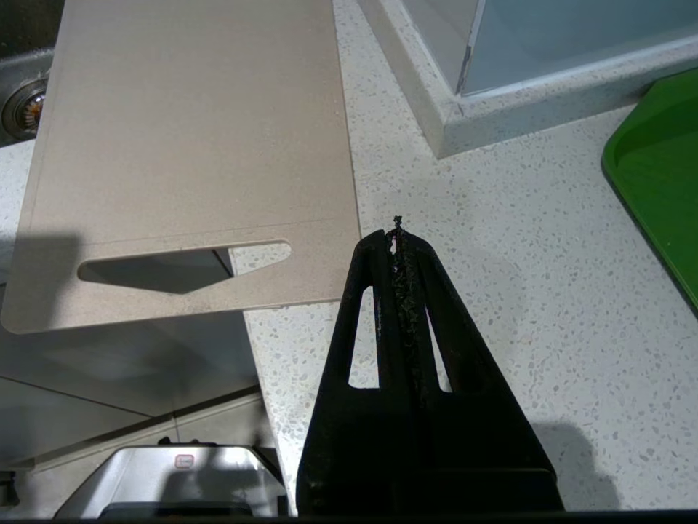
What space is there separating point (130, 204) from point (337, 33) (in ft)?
0.792

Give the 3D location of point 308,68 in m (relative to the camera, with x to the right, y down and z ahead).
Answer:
(-0.036, -0.170, 0.416)

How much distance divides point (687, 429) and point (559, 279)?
0.120 meters

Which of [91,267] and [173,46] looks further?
[173,46]

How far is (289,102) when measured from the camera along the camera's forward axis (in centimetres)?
40.0

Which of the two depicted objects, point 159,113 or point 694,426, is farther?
point 159,113

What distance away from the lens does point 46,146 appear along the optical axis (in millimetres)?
385

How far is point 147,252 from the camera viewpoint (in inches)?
13.62

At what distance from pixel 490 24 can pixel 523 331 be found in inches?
7.87

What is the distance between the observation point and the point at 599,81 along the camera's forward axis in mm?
358

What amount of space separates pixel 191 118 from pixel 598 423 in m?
0.378

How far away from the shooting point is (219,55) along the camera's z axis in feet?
1.386

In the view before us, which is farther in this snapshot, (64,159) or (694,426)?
(64,159)

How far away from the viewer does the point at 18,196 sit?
36.9 cm

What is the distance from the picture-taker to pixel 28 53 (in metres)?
0.683

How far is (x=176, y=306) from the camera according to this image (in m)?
0.327

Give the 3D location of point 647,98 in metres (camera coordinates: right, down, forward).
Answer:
(0.236, -0.129, 0.369)

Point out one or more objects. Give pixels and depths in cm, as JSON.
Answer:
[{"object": "cutting board", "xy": [187, 132], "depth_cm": 38.9}]
